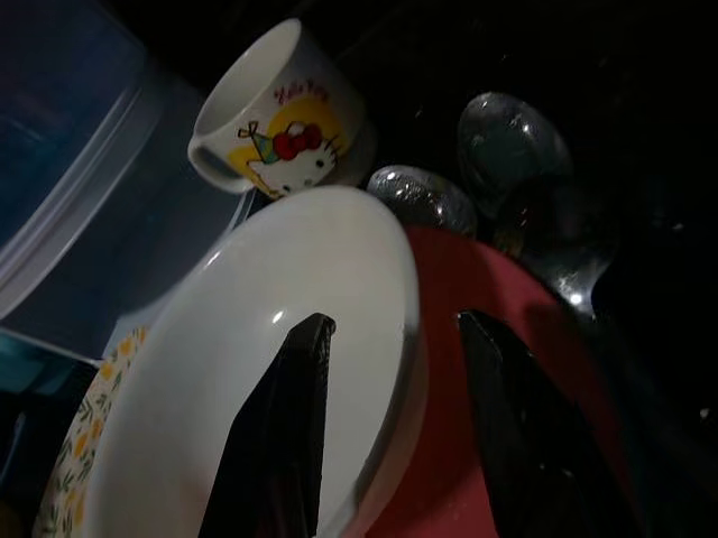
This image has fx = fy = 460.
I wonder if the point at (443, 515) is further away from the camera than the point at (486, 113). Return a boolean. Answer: false
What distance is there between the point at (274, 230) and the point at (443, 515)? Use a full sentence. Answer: The point at (443, 515) lies at a distance from the point at (274, 230) of about 5.0 in.
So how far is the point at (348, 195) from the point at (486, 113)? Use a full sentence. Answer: The point at (348, 195) and the point at (486, 113) sit about 3.1 in from each other.
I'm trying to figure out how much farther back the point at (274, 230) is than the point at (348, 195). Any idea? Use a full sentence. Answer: The depth of the point at (274, 230) minus the depth of the point at (348, 195) comes out to 1.2 in.
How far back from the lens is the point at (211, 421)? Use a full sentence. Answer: From the viewpoint of this photo, the point at (211, 421) is 7.7 in away.
